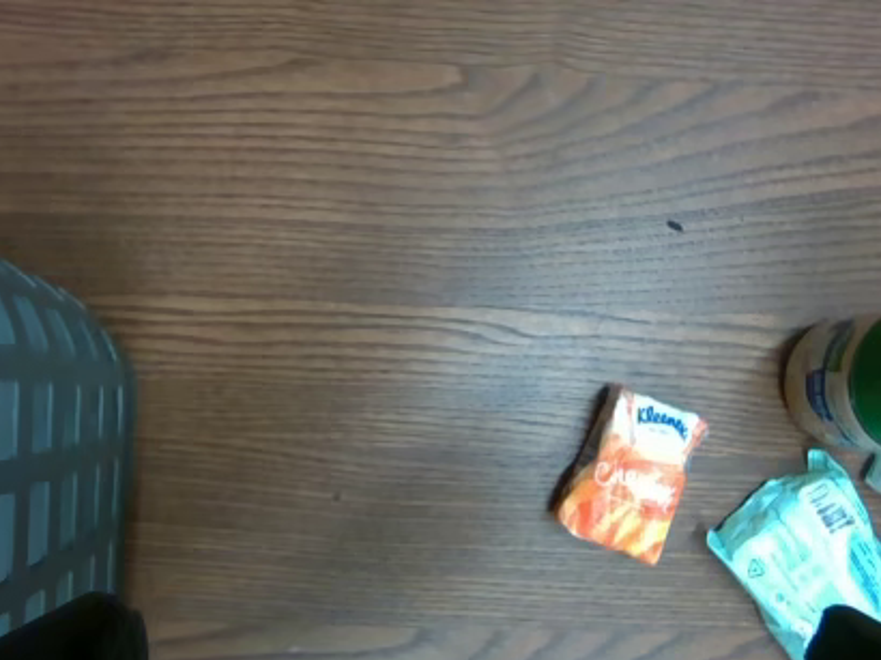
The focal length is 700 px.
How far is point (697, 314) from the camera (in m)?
0.359
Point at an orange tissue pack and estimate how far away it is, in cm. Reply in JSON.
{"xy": [628, 476], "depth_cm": 32.6}
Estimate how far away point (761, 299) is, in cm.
36.0
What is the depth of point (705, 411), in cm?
36.0
